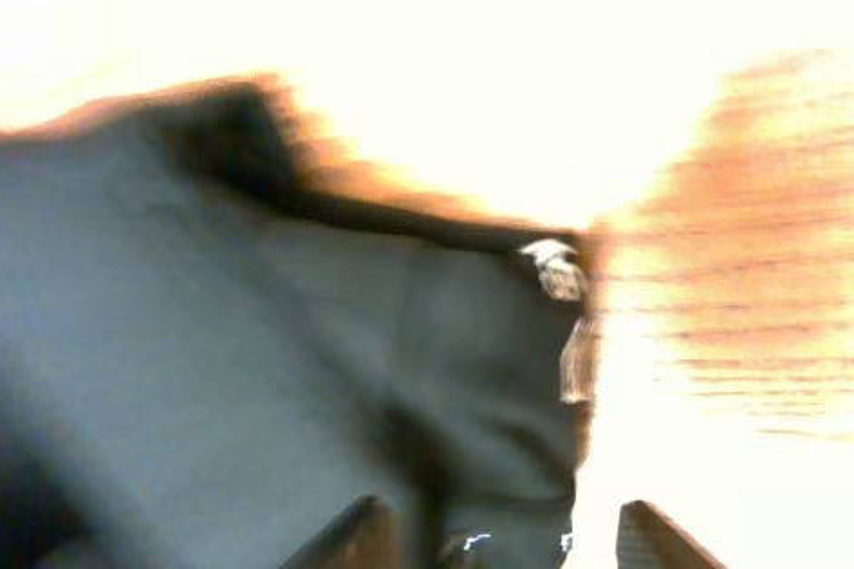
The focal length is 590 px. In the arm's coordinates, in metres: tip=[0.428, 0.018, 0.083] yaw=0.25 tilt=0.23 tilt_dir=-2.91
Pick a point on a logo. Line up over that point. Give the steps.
Logo: at (556, 268)
Where the gripper would land: (569, 318)
Error right in the picture ≈ -0.005 m
Error up in the picture ≈ 0.013 m
Picture right, in the arm's axes = (cos(yaw), sin(yaw)) = (cos(0.25), sin(0.25)) = (0.969, 0.247)
Picture up, in the arm's axes = (-sin(yaw), cos(yaw)) = (-0.247, 0.969)
Move = error right * picture right + error up * picture up = -0.005 * (0.969, 0.247) + 0.013 * (-0.247, 0.969) = (-0.008, 0.011) m
Target = tip + move = (0.428, 0.018) + (-0.008, 0.011) = (0.420, 0.029) m
Length of the move = sqrt((-0.008)^2 + 0.011^2) = 0.014 m
Lined up to begin with (within 0.02 m)? 0.014 < 0.02, so yes
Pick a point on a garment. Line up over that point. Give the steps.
Garment: at (239, 354)
Where the gripper would land: (569, 318)
Error right in the picture ≈ -0.088 m
Error up in the picture ≈ -0.008 m
Picture right, in the arm's axes = (cos(yaw), sin(yaw)) = (cos(0.25), sin(0.25)) = (0.969, 0.247)
Picture up, in the arm's axes = (-sin(yaw), cos(yaw)) = (-0.247, 0.969)
Move = error right * picture right + error up * picture up = -0.088 * (0.969, 0.247) + (-0.008) * (-0.247, 0.969) = (-0.083, -0.029) m
Target = tip + move = (0.428, 0.018) + (-0.083, -0.029) = (0.345, -0.011) m
Length of the move = sqrt((-0.083)^2 + (-0.029)^2) = 0.088 m
Lined up to begin with (within 0.02 m)? 0.088 >= 0.02, so no
